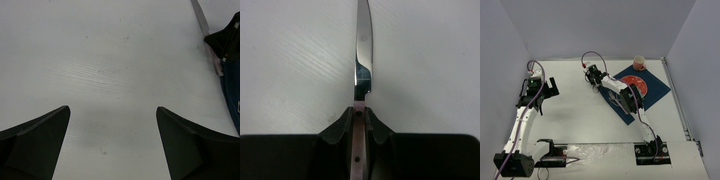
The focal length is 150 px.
lateral delta fingertips to the knife blade at (202, 20)
=> Right: 22.5 centimeters.
how far is the knife blade at (202, 20) in front of gripper along the direction its pointing
=> About 30.7 centimeters.
